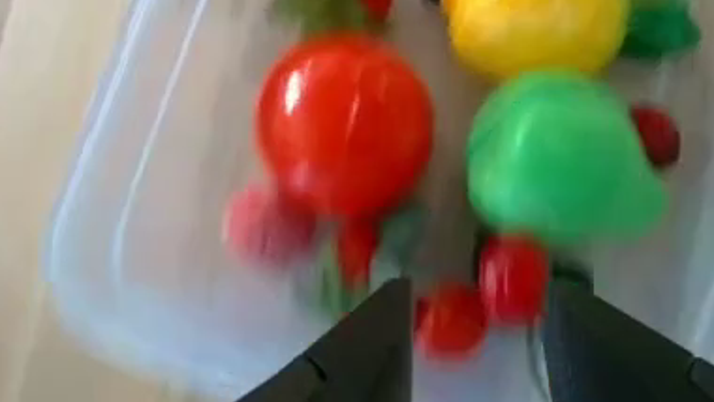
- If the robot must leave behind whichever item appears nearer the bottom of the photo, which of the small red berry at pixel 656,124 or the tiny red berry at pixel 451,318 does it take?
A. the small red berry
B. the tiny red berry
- A
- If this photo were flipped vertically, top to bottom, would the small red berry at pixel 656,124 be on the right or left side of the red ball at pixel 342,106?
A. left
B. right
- B
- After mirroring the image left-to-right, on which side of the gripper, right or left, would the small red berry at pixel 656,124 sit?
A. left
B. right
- A
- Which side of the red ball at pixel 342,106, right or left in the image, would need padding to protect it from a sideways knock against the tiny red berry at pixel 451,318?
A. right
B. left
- A
